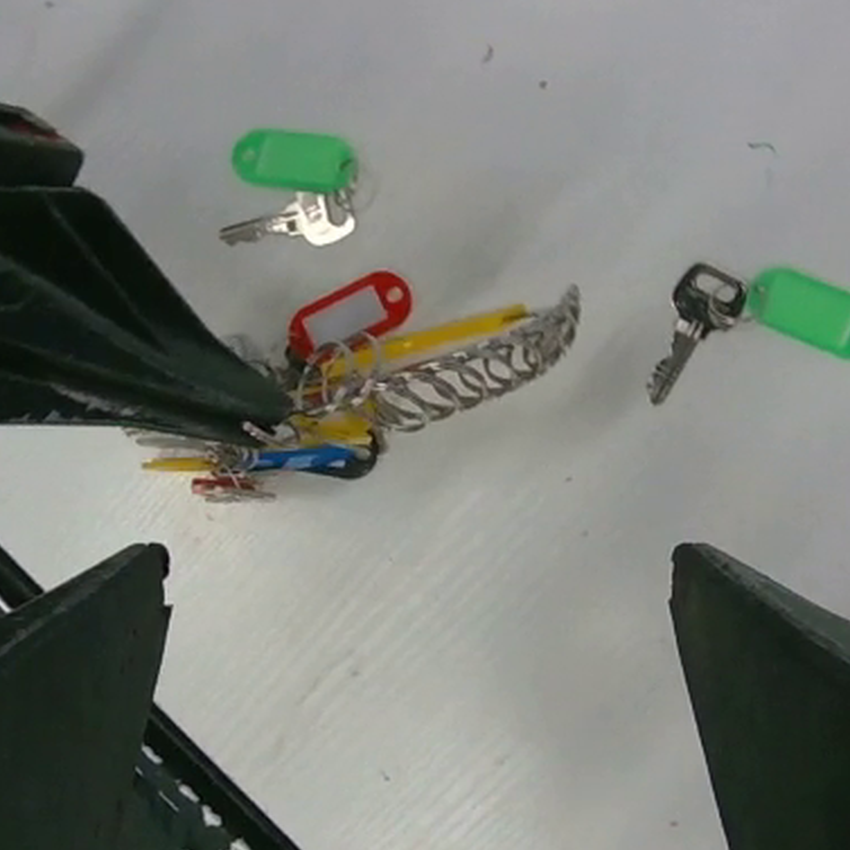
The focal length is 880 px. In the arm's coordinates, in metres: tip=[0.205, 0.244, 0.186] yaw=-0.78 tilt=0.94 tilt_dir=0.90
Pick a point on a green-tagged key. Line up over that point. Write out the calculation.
Green-tagged key: at (273, 158)
Going straight down, the gripper lands at: (493, 525)
Gap right in the picture ≈ -0.083 m
Gap up in the picture ≈ 0.139 m
Picture right, in the arm's axes = (cos(yaw), sin(yaw)) = (cos(-0.78), sin(-0.78)) = (0.711, -0.703)
Picture up, in the arm's axes = (-sin(yaw), cos(yaw)) = (0.703, 0.711)
Move = gap right × picture right + gap up × picture up = -0.083 × (0.711, -0.703) + 0.139 × (0.703, 0.711) = (0.039, 0.157) m
Goal = tip + move = (0.205, 0.244) + (0.039, 0.157) = (0.244, 0.401) m
Distance to move = √(0.039² + 0.157²) = 0.162 m
Lined up to begin with (within 0.02 m)? 0.162 ≥ 0.02, so no
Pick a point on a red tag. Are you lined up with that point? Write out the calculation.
Red tag: at (373, 305)
Going straight down, the gripper lands at: (493, 525)
Gap right in the picture ≈ -0.045 m
Gap up in the picture ≈ 0.082 m
Picture right, in the arm's axes = (cos(yaw), sin(yaw)) = (cos(-0.78), sin(-0.78)) = (0.711, -0.703)
Picture up, in the arm's axes = (-sin(yaw), cos(yaw)) = (0.703, 0.711)
Move = gap right × picture right + gap up × picture up = -0.045 × (0.711, -0.703) + 0.082 × (0.703, 0.711) = (0.026, 0.090) m
Goal = tip + move = (0.205, 0.244) + (0.026, 0.090) = (0.231, 0.334) m
Distance to move = √(0.026² + 0.090²) = 0.094 m
Lined up (within 0.02 m)? 0.094 ≥ 0.02, so no
